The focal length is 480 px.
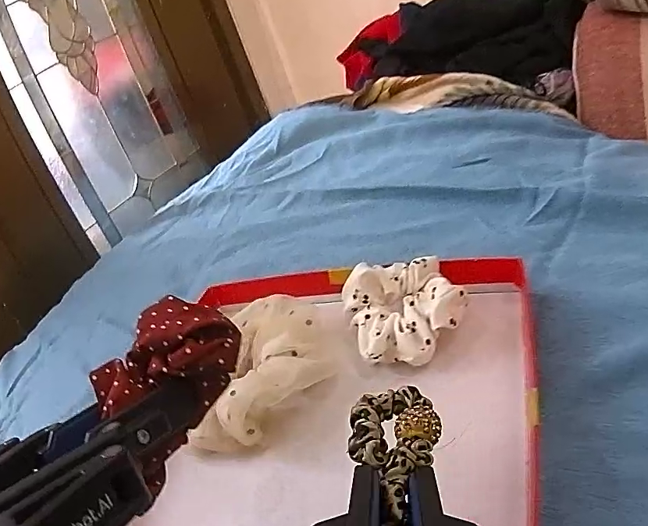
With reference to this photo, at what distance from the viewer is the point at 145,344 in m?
0.19

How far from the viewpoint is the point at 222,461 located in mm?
285

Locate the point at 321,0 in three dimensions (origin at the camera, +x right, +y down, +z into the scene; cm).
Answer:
(-2.7, -66.6, 108.2)

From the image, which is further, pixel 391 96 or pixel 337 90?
pixel 337 90

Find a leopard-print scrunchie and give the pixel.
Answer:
(391,434)

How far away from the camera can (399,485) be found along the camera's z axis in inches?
4.25

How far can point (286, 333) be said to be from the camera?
0.32 m

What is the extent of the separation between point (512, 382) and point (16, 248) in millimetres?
985

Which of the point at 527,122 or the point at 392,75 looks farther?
the point at 392,75

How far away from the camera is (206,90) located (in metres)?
1.18

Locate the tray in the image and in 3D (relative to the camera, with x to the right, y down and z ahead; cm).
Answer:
(532, 403), at (10.6, 7.0, 22.2)

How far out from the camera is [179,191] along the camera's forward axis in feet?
3.84

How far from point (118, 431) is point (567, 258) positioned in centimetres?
34.4

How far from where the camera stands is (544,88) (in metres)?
0.62

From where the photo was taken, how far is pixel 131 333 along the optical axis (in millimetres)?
465

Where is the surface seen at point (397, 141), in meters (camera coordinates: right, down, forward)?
(0.096, -0.168, 0.639)

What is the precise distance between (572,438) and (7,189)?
1.05 meters

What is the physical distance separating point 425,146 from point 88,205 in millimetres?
770

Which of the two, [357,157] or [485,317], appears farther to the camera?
[357,157]
